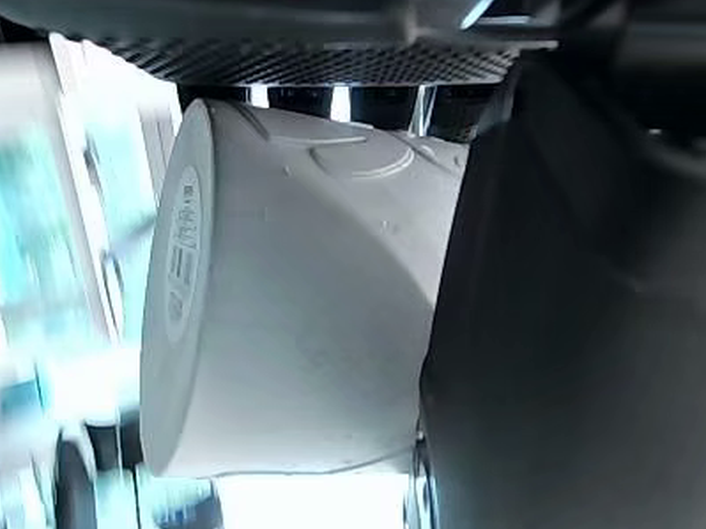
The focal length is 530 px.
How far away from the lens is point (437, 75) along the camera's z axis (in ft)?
0.317

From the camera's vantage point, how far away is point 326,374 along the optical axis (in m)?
0.075

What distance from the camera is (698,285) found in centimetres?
4.5

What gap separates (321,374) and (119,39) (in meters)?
0.050

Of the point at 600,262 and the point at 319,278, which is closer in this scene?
the point at 600,262

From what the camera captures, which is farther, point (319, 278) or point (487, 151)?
point (319, 278)

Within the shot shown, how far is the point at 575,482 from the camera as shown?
5.7cm

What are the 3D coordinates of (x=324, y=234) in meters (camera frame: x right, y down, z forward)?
(-0.004, -0.005, 0.078)

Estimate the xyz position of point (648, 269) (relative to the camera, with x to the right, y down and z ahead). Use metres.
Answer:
(0.024, 0.000, 0.045)

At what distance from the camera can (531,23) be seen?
0.052 meters

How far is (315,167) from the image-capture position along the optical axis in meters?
0.085

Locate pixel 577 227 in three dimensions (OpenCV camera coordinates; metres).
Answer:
(0.019, -0.003, 0.047)

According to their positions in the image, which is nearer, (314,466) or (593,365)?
(593,365)

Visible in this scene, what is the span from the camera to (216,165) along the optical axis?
0.263 feet

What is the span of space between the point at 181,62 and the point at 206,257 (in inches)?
1.23

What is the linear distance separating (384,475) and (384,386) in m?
0.013

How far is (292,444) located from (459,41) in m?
0.057

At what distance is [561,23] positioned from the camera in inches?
1.99

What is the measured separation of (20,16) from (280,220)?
40 millimetres

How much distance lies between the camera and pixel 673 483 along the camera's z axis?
55 millimetres

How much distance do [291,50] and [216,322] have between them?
3.8cm
